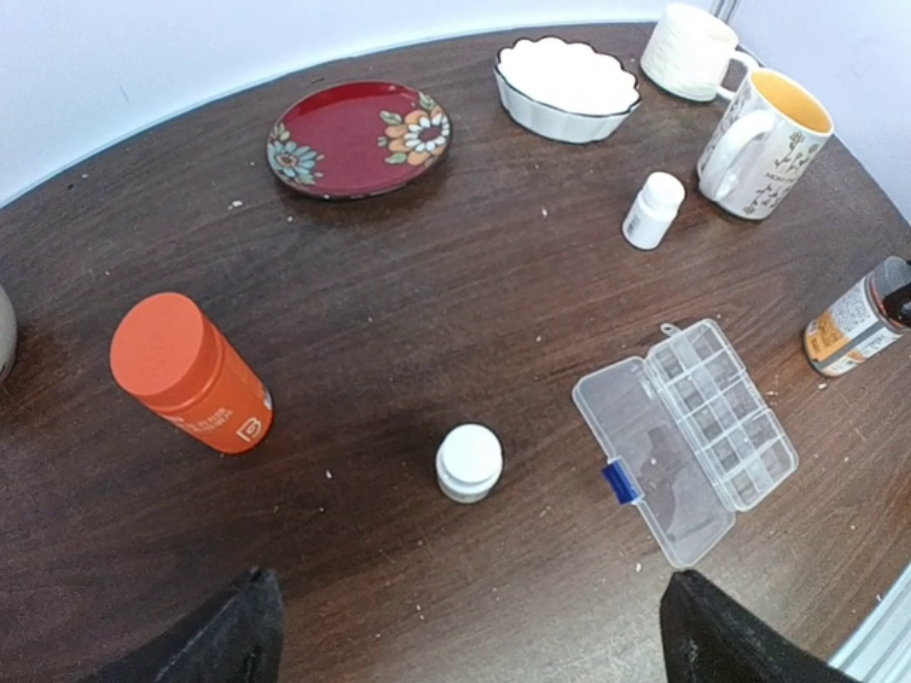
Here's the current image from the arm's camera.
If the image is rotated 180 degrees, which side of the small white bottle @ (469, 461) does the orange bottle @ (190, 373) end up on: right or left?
right

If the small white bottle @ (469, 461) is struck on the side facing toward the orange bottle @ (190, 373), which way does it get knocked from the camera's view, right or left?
right

